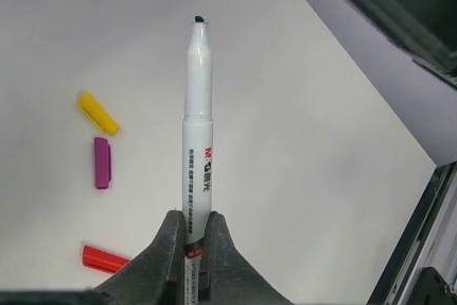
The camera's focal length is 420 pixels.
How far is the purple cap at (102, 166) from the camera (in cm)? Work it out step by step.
Actual span ≈ 4.2 cm
Endpoints: (101, 137), (103, 188)
Span in the image = √((103 − 101)² + (188 − 137)²) = 51 px
Depth = focal length × actual span / span in the image = 420 × 4.2 / 51 = 34.6 cm
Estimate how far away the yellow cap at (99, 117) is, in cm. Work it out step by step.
Actual span ≈ 4.2 cm
Endpoints: (80, 95), (113, 133)
Span in the image = √((113 − 80)² + (133 − 95)²) = 50 px
Depth = focal length × actual span / span in the image = 420 × 4.2 / 50 = 35.3 cm
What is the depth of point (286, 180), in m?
0.435
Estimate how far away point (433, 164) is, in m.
0.580
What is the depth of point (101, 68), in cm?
36.7
